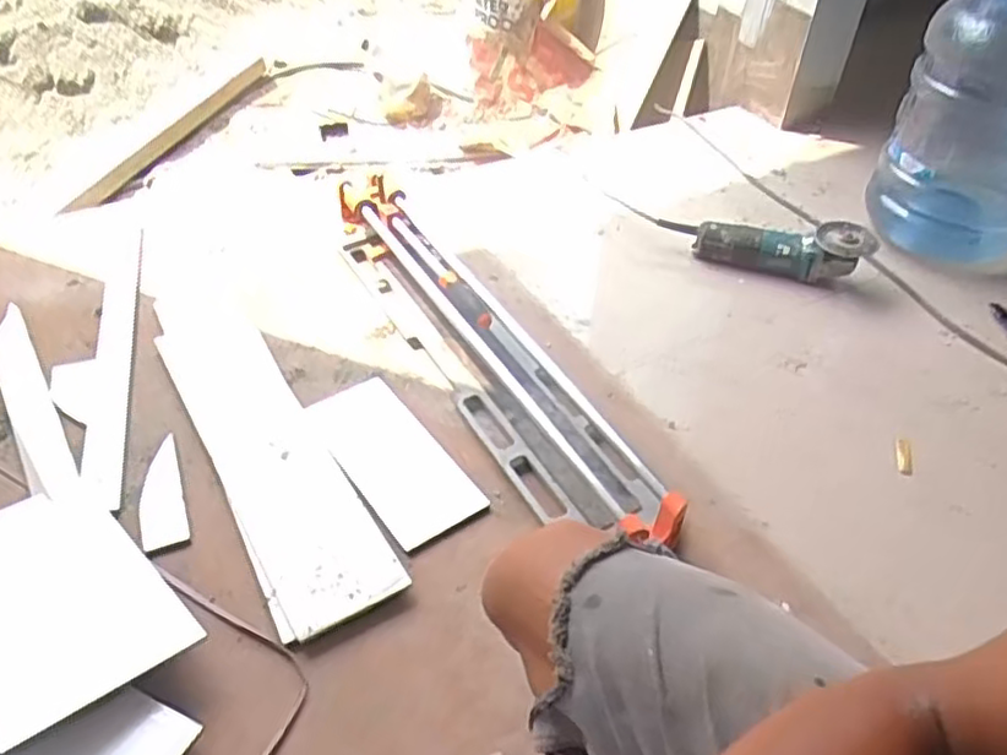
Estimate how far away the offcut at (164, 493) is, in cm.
86.3
